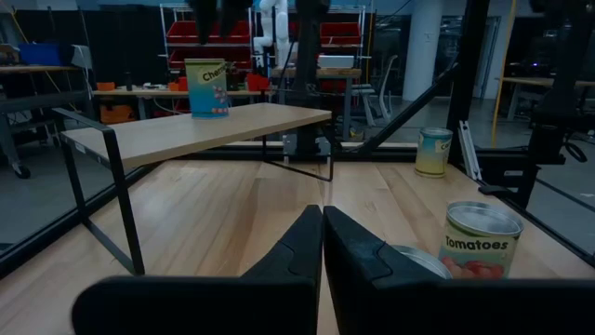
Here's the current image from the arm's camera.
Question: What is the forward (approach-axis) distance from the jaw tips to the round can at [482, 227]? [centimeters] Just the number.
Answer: 16.2

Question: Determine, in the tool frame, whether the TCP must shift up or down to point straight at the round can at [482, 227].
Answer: down

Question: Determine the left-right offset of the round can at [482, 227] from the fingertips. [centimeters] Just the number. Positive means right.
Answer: +16.9

